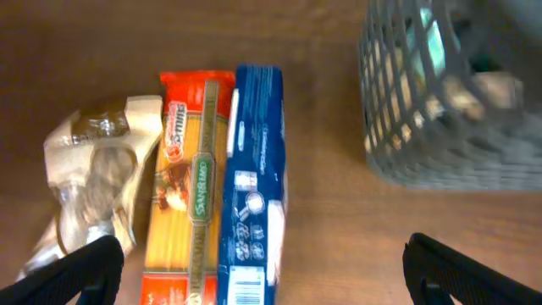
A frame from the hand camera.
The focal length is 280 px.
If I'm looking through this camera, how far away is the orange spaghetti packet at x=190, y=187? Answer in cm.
31.1 cm.
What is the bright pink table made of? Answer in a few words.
The table is brown, not pink.
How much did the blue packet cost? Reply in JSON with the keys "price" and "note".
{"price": null, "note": "The photo doesn't show what the packet cost, so I can't tell."}
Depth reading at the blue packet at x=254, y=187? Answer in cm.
27.3 cm.
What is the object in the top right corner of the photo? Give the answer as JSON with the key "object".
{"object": "a grey basket with holes in its sides"}
